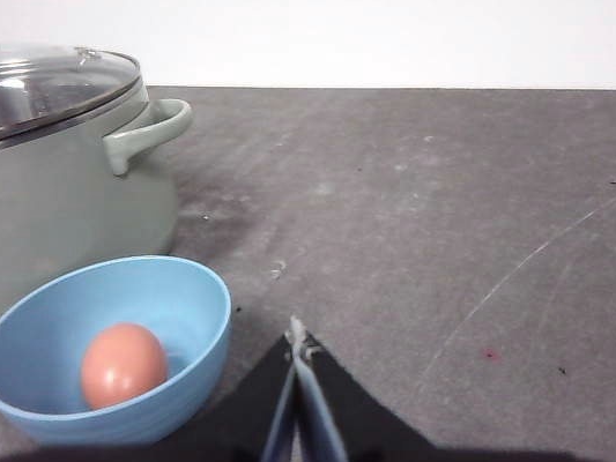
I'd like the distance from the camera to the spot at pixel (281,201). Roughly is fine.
0.48 m

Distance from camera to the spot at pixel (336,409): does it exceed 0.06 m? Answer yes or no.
yes

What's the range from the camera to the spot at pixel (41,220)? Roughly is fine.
0.28 m

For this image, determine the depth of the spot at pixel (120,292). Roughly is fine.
0.30 m

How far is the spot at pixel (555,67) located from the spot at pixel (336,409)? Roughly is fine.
0.72 m

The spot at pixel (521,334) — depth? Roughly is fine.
0.31 m

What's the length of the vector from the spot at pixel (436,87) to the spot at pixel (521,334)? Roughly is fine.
0.51 m

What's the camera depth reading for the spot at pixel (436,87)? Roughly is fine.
0.74 m

